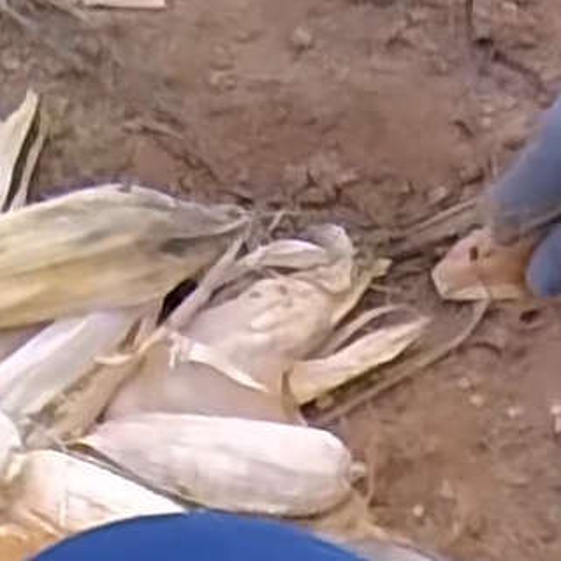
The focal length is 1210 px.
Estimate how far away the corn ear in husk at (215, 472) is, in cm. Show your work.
Opposite edges: (77, 441), (352, 468)
Physical size ≈ 17.6 cm
Size in the image = √((352 − 77)² + (468 − 441)²) = 276 px
Distance = focal length × physical size / size in the image = 1210 × 17.6 / 276 = 77.2 cm
